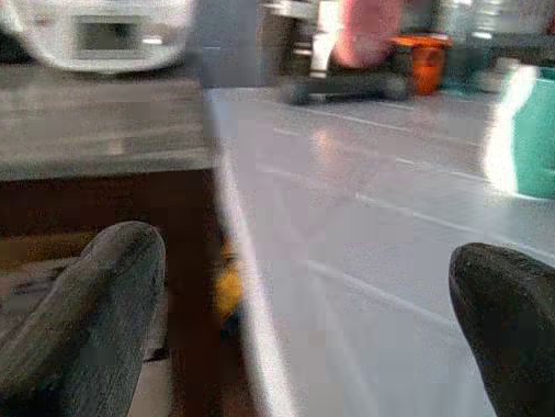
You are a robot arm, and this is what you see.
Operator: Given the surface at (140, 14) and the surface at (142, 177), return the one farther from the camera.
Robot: The surface at (140, 14).
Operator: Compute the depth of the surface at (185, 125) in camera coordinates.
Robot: 52.4 cm.
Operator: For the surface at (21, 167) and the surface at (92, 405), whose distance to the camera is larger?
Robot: The surface at (21, 167).
